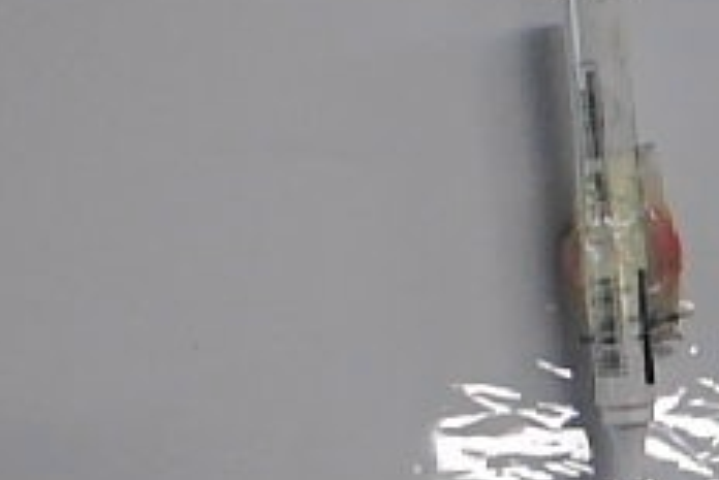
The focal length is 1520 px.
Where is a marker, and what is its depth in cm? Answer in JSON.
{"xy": [612, 218], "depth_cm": 35.6}
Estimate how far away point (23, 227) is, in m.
0.37
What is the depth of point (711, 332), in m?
0.38
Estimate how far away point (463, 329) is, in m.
0.38
